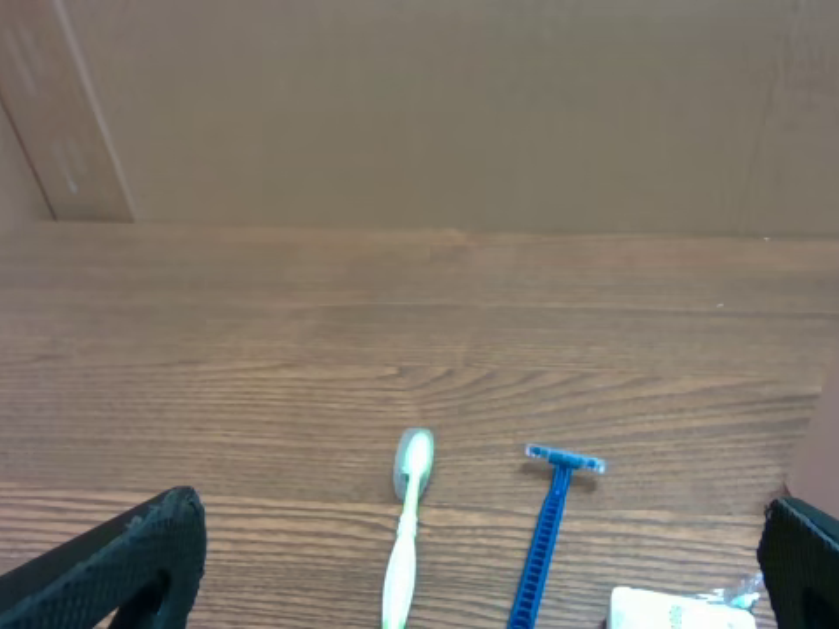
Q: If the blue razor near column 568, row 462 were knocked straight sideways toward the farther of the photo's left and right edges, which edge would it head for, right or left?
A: Left.
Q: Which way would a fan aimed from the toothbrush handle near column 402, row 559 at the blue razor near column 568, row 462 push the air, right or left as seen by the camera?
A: Right.
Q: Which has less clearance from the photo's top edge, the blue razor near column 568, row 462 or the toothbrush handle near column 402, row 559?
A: The blue razor.
